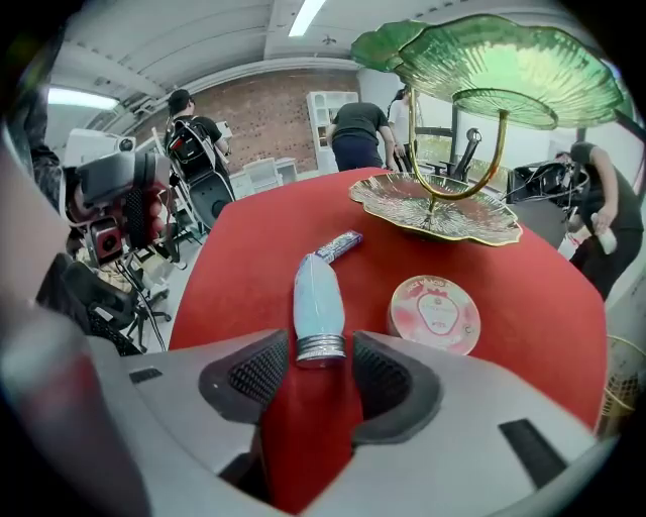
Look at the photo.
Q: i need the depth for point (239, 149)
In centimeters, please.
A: 240.2 cm
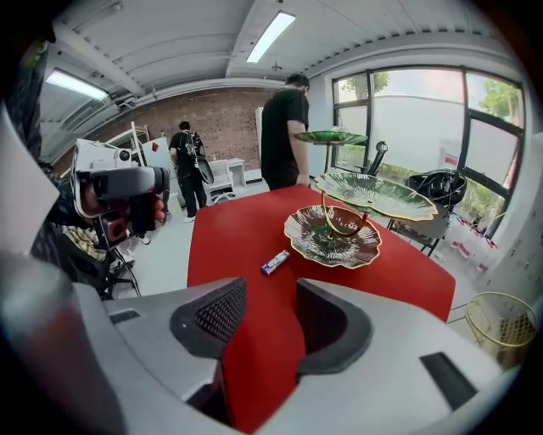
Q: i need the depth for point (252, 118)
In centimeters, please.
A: 284.2 cm
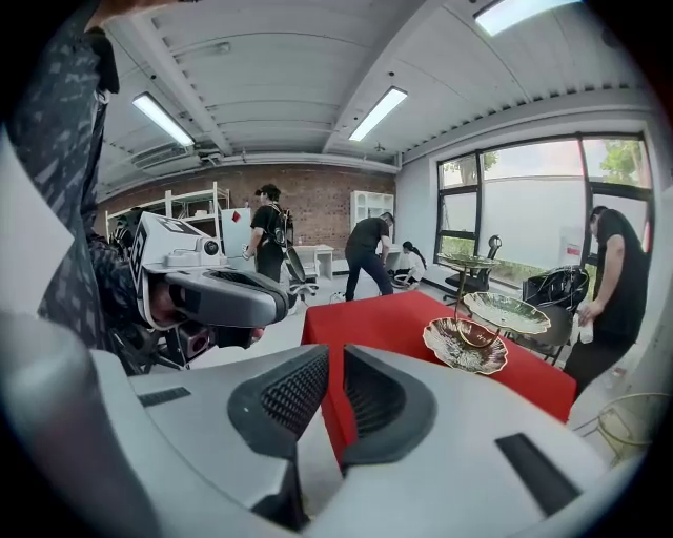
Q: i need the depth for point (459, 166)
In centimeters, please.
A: 230.1 cm
